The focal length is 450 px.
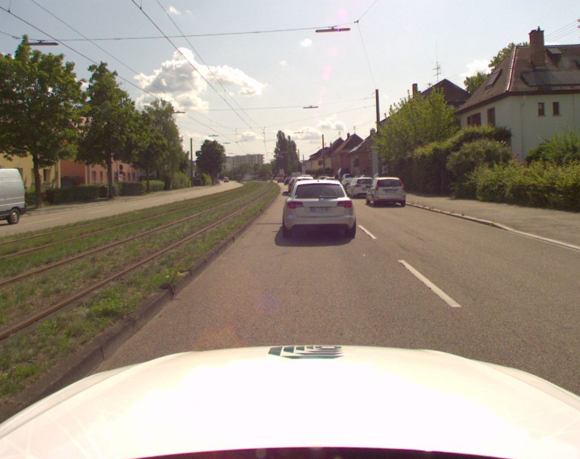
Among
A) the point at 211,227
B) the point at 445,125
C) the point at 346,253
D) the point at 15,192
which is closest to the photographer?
the point at 346,253

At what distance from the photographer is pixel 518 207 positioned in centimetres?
1763

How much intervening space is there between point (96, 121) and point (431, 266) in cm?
3970

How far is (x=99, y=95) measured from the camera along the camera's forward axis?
42.2 m

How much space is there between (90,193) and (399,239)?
132ft

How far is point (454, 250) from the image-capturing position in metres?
9.17

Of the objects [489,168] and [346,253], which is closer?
[346,253]

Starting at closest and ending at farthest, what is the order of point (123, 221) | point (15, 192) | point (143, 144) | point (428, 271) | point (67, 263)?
point (428, 271), point (67, 263), point (123, 221), point (15, 192), point (143, 144)

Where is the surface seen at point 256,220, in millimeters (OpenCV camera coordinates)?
(-1183, -365, 16159)

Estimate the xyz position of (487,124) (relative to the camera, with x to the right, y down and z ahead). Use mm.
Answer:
(15593, -8173, 34148)

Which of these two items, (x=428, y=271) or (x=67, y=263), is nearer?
(x=428, y=271)

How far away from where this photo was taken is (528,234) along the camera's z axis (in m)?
11.3

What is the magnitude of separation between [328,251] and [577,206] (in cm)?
1120

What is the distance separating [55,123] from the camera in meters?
32.1

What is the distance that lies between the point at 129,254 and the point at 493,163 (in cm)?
2282

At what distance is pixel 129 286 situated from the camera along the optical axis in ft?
19.4

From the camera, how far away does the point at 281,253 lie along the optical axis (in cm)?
995

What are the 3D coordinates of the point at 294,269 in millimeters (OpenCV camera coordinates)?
(87, 633, 7589)

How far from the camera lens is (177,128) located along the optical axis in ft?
251

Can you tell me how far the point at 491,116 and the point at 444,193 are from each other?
945 cm

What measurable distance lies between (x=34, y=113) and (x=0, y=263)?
31235 millimetres

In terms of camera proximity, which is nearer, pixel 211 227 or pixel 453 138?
pixel 211 227

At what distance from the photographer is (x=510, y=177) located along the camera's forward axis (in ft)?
65.7
